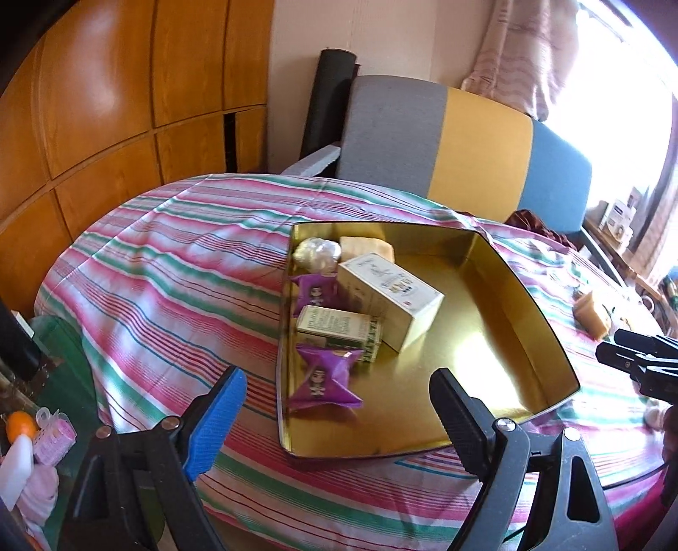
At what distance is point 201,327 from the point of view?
0.254m

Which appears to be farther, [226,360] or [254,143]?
[254,143]

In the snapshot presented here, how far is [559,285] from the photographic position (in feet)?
1.225

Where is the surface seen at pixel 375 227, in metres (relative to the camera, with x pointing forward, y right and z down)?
(0.339, 0.052, -0.092)

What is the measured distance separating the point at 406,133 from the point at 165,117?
0.874m

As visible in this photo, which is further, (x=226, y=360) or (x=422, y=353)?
(x=422, y=353)

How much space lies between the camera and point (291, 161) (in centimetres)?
129.2

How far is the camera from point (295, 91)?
1025 millimetres

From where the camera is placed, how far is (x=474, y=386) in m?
0.223

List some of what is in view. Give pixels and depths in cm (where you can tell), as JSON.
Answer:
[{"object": "white box", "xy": [390, 297], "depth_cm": 22.8}, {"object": "tan cake", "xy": [366, 247]}, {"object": "small green-lettered box", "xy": [339, 328], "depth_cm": 22.4}, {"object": "silvery wrapped ball", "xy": [317, 252], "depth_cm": 30.4}, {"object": "gold tin tray", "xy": [529, 314], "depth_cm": 24.8}]

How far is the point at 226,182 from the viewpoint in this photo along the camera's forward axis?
1.817 feet

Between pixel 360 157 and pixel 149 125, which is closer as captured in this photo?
pixel 149 125

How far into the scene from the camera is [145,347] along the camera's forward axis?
0.223m

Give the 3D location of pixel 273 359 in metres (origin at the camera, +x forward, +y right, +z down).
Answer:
(0.237, -0.061, 0.059)

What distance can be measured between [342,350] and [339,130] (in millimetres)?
1052

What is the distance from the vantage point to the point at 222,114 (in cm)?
81.6

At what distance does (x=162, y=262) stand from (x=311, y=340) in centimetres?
26.3

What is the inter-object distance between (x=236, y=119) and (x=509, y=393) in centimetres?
126.7
